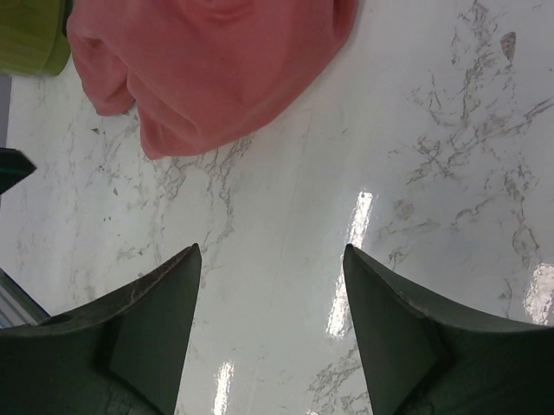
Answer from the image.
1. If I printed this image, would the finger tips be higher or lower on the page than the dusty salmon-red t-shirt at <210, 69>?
lower
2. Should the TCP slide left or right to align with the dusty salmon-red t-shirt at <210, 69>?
left
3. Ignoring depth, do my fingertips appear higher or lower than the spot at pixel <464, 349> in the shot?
higher
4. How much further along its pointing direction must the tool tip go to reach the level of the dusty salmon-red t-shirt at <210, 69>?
roughly 0.155 m
